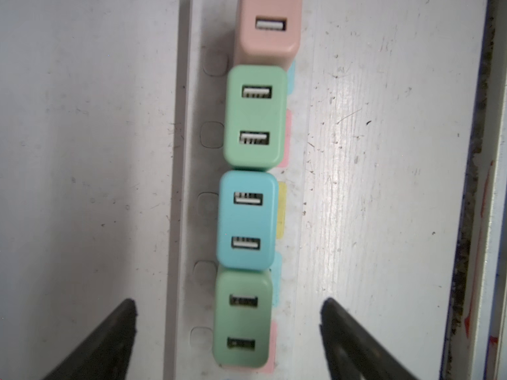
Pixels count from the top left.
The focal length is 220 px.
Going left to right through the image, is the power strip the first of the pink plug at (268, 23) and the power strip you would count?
yes
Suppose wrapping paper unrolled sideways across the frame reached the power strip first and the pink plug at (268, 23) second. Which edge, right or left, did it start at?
left
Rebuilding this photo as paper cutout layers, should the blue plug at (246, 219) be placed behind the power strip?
no
